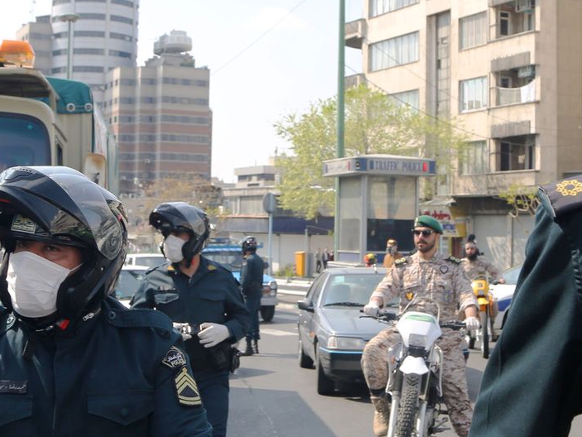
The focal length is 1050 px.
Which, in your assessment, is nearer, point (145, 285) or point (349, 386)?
point (145, 285)

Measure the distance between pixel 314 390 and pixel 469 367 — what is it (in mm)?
3033

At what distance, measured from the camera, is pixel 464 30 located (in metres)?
52.9

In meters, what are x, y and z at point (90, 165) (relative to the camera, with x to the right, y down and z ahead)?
(-1.60, -0.42, 8.48)

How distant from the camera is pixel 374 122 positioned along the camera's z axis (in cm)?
5231

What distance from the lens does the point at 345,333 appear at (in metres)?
12.2

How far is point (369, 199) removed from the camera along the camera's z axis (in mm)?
22295

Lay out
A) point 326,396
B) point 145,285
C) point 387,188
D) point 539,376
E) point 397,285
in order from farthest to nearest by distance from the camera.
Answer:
1. point 387,188
2. point 326,396
3. point 397,285
4. point 145,285
5. point 539,376

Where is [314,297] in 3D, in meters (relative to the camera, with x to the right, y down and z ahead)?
(0.32, 1.07, 14.13)

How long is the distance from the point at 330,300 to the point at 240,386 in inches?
63.1

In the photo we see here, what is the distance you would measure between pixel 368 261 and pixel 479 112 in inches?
1271

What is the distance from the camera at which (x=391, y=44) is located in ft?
192

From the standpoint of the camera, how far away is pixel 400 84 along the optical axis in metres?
57.2

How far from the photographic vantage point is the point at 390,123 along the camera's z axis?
52.2 meters

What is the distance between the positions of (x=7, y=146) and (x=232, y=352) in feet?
7.39

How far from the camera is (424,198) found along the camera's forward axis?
121 feet

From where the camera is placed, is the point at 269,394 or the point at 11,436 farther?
the point at 269,394

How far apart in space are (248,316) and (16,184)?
174 inches

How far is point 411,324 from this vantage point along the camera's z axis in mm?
7664

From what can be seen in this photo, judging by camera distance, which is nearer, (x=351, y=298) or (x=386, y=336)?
(x=386, y=336)

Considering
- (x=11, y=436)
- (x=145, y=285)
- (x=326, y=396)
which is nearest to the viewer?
(x=11, y=436)

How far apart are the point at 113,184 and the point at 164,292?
578cm

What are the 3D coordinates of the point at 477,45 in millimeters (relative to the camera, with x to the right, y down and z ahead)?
(9332, -8621, 52080)
